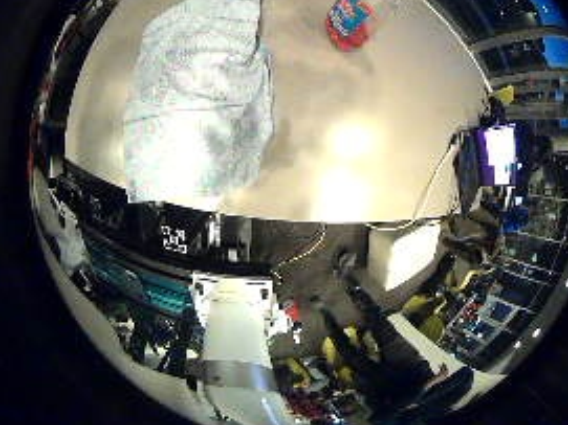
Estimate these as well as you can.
the point at (275, 181) z distance from camera - 26.9 centimetres
pixel of the cloth - (202, 93)
pale table (x, y) - (378, 130)
straight-line distance the point at (252, 45) to the point at (242, 107) - 10.9 centimetres
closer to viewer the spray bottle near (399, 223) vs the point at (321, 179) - no spray bottle visible
